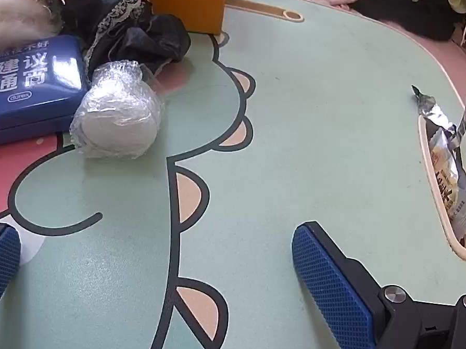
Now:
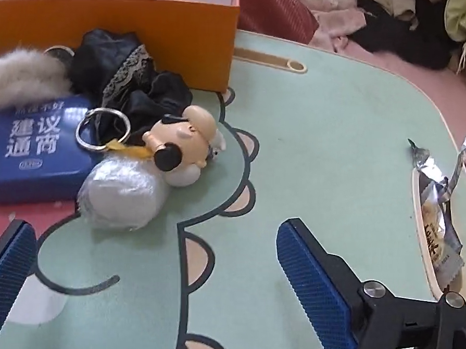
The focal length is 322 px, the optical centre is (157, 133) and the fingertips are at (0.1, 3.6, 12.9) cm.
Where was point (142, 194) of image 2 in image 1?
[140, 123]
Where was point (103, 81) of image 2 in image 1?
[99, 16]
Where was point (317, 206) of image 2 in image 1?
[319, 143]
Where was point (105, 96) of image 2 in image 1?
[99, 31]
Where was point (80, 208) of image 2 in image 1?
[72, 141]
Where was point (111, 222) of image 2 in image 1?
[107, 151]
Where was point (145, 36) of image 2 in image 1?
out of view
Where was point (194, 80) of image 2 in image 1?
[191, 24]
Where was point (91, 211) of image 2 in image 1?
[85, 141]
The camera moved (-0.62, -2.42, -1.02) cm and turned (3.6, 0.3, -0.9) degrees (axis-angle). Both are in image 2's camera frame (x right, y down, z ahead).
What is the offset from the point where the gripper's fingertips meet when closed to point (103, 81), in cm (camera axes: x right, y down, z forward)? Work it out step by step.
Same point in image 1: (99, 16)
Lens distortion: too large to triangulate
Depth ≈ 18.3 cm
Right of the camera = (x − centre x) × depth ÷ focal length = (103 − 157) × 18.3 ÷ 322 = -3.1 cm
Down from the camera = (y − centre y) × depth ÷ focal length = (81 − 133) × 18.3 ÷ 322 = -3.0 cm
Offset = (right, down, depth) − fingertips = (-3.1, -3.0, 18.3) − (0.1, 3.6, 12.9) = (-3.2, -6.6, 5.4) cm
Between the fingers? no
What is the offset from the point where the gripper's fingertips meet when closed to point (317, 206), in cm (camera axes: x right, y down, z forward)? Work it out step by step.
Same point in image 1: (319, 143)
Lens distortion: too large to triangulate
Depth ≈ 15.9 cm
Right of the camera ≈ 8.9 cm
Down from the camera ≈ 4.0 cm
Offset = (right, down, depth) − fingertips = (8.9, 4.0, 15.9) − (0.1, 3.6, 12.9) = (8.8, 0.4, 3.0) cm
Between the fingers? no
